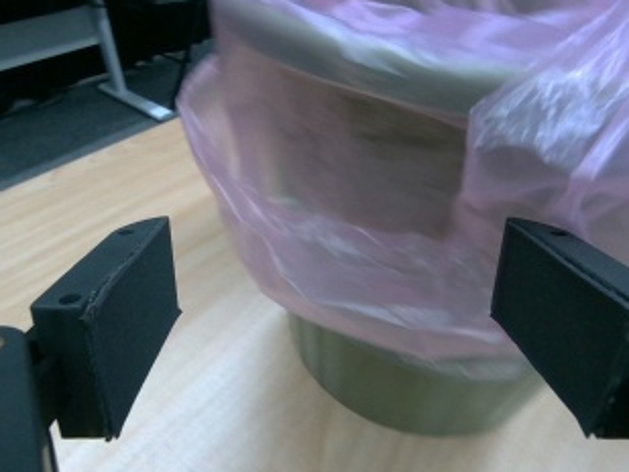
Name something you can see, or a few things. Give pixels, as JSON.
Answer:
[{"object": "bag", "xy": [349, 198]}]

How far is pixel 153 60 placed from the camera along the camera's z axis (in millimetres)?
2268

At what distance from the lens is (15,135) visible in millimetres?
1722

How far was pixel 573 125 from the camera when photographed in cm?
8.7

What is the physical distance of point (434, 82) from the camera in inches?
3.68

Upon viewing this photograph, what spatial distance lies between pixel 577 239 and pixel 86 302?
0.298 ft

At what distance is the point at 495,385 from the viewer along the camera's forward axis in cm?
19.4

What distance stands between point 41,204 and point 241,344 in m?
0.233

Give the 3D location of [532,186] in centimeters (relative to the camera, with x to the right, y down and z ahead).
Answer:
(4.5, -1.0, 9.3)

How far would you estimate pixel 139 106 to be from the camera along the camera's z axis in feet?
6.116

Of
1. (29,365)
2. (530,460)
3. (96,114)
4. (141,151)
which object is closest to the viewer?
(29,365)

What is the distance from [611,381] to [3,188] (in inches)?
70.17

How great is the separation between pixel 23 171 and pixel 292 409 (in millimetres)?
1684

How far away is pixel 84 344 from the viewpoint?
6.6 cm

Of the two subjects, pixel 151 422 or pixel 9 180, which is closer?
pixel 151 422

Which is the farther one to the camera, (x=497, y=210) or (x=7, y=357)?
(x=497, y=210)

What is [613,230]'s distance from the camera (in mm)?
100

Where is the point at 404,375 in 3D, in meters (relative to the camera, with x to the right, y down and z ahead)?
(0.040, 0.062, 0.198)
